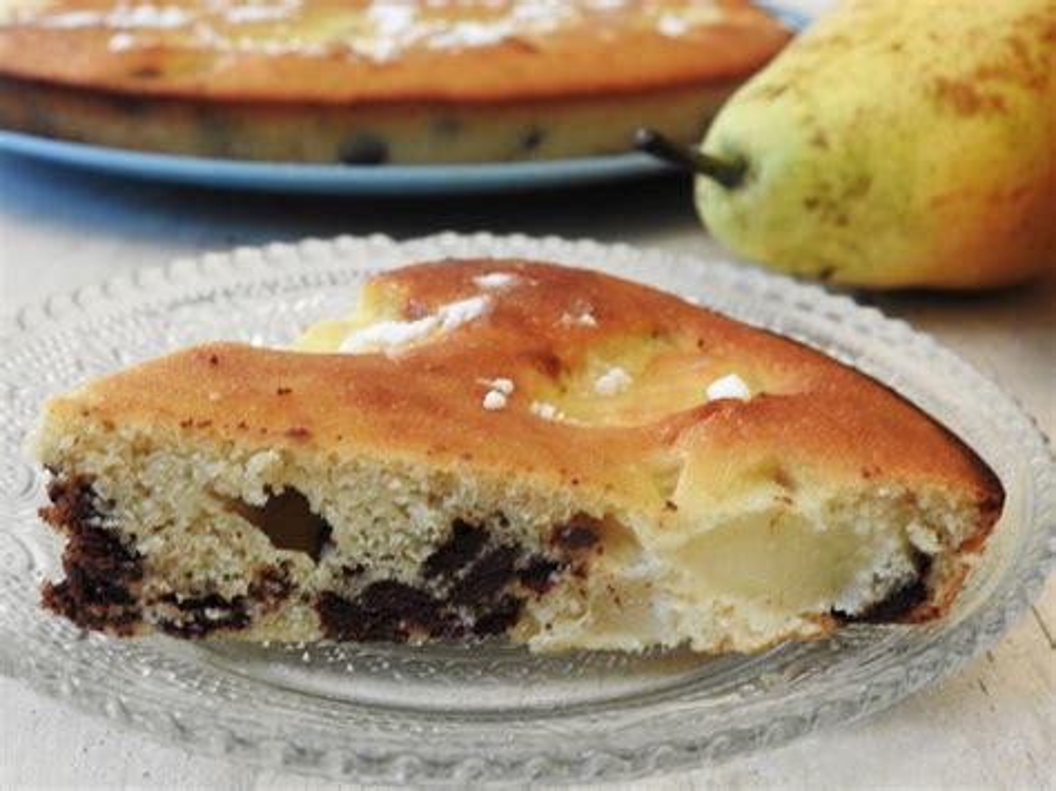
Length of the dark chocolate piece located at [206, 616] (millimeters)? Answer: around 12 mm
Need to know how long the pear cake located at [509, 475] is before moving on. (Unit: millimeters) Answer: around 122 mm
